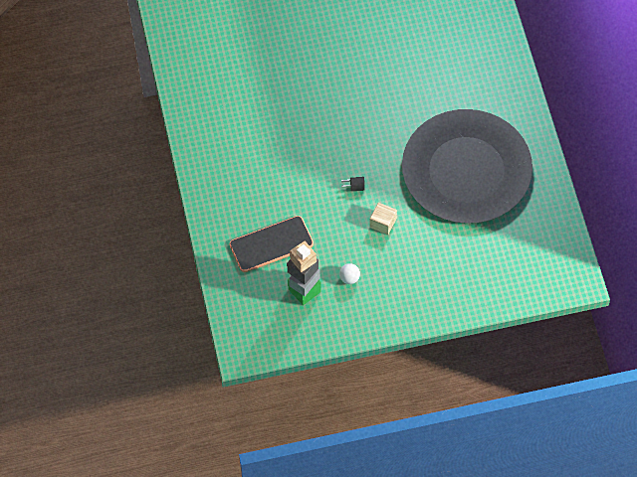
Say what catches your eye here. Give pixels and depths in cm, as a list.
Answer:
- plate (467, 166): 426.8 cm
- phone (270, 243): 419.0 cm

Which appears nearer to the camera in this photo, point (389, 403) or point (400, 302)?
point (400, 302)

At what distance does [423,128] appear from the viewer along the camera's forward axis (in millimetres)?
4290

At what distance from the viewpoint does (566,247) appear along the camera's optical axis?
4187 mm

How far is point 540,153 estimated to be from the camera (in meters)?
4.28

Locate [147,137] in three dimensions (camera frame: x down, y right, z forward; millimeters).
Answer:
(-242, -409, 5148)

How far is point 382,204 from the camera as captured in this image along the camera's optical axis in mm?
4191

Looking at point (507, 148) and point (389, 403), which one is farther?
point (389, 403)

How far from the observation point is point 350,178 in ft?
13.88

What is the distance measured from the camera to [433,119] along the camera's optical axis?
4.30 meters

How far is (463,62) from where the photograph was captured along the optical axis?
4383 millimetres

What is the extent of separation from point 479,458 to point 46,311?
1434mm

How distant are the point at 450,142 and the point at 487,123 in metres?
0.08

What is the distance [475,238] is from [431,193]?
0.13 metres

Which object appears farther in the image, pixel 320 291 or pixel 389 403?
pixel 389 403

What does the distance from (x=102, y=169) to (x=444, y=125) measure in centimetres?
111.8

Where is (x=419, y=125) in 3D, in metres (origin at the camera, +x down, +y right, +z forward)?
(-0.227, 0.203, 4.316)

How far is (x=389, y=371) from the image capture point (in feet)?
15.95
